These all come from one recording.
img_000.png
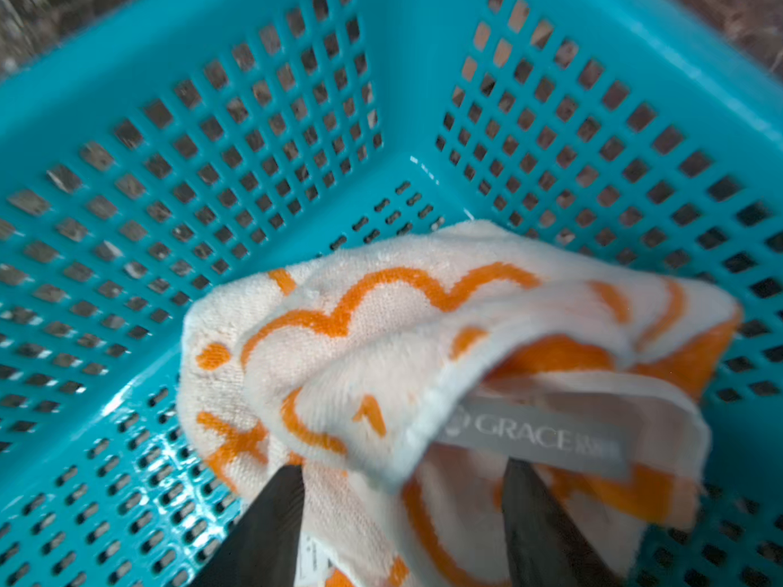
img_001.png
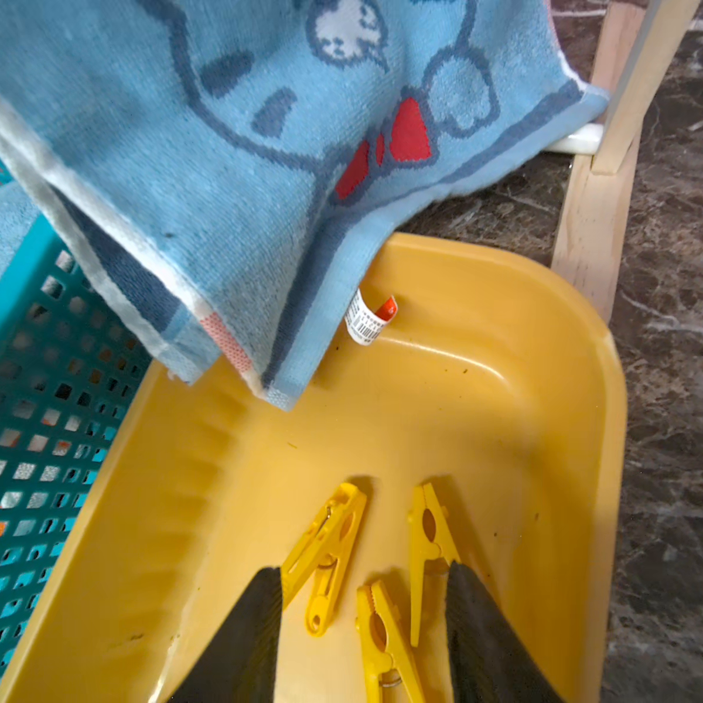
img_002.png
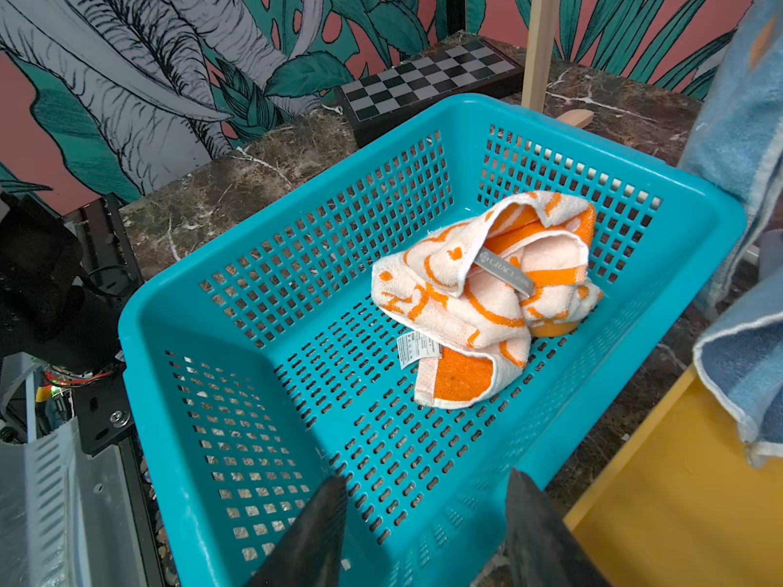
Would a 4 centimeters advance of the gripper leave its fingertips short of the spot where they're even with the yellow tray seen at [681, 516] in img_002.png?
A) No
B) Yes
B) Yes
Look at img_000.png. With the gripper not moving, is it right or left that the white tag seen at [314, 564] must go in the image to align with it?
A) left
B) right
B) right
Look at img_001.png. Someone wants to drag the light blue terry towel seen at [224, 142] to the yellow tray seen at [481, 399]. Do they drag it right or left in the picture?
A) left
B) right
B) right
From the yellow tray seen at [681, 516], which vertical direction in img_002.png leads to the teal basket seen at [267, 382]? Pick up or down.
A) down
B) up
B) up
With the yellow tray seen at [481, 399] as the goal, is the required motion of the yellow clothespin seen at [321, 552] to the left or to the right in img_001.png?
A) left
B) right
B) right
